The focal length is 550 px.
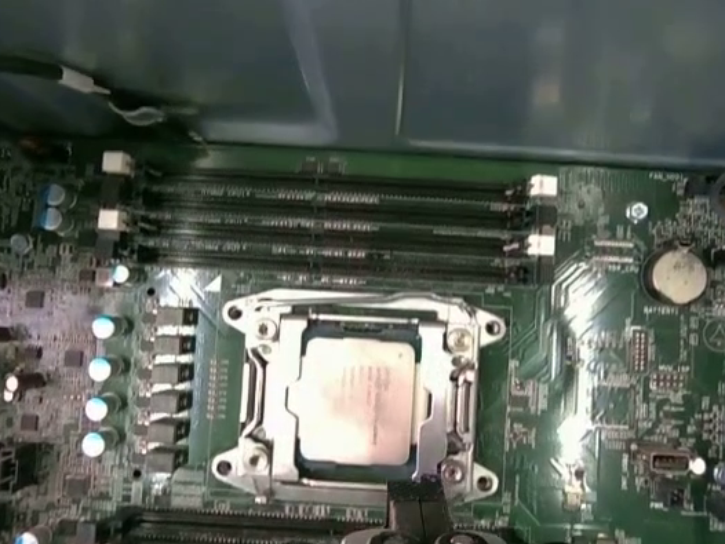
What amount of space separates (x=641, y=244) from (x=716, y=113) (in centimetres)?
5.7

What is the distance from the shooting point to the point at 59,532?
19.7 centimetres

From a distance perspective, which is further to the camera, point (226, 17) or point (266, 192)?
point (266, 192)

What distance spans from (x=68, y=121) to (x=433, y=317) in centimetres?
14.6

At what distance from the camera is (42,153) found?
20.9 centimetres

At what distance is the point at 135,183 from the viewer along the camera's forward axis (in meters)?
0.198

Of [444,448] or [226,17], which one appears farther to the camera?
[444,448]

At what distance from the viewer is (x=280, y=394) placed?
192mm

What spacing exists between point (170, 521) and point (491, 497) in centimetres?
11.5

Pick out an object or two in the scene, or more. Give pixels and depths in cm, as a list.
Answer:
- silvery square cpu (354, 394): 19.0 cm
- silver-grey metal cpu cover (459, 416): 18.9 cm

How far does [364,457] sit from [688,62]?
150 millimetres

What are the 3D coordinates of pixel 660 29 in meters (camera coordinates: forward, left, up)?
(0.115, -0.064, 0.052)

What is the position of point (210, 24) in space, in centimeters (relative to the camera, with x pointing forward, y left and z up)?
(13.1, 3.6, 5.8)

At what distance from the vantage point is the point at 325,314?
19.7 centimetres

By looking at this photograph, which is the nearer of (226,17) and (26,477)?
(226,17)

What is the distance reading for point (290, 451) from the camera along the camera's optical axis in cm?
19.0

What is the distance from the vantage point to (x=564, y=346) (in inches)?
7.74

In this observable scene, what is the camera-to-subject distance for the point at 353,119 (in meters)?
0.181
